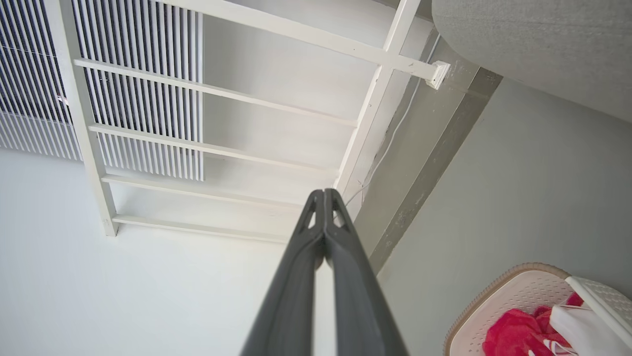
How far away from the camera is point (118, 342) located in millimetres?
860

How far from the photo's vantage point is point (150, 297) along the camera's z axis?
0.924 m

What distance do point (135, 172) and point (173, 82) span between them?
50.1 cm

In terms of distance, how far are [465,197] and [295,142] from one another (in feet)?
2.244

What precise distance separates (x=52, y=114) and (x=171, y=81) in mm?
656

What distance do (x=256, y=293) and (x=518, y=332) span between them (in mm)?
913

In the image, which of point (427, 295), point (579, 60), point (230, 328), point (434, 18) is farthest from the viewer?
point (230, 328)

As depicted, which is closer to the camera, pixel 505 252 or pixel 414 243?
pixel 505 252

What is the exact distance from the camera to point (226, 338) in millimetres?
961

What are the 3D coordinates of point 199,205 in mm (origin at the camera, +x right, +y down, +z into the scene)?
(-498, 124, 1027)

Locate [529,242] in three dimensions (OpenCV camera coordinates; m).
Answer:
(0.405, 0.124, 0.444)

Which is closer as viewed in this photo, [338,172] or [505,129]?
[505,129]

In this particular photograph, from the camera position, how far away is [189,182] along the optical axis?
102.7 cm

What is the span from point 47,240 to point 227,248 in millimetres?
692

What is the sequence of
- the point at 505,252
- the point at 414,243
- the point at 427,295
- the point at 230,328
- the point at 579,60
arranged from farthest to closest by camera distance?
the point at 230,328, the point at 414,243, the point at 427,295, the point at 505,252, the point at 579,60

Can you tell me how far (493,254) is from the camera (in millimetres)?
515

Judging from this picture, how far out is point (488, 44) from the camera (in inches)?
10.07

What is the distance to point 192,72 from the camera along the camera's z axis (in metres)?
0.745

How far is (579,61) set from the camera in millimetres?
165

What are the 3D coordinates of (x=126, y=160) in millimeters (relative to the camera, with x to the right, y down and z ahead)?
(-738, -62, 917)

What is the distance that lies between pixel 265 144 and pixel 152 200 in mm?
522

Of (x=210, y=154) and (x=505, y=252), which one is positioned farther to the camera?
(x=210, y=154)

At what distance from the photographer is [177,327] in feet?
3.028
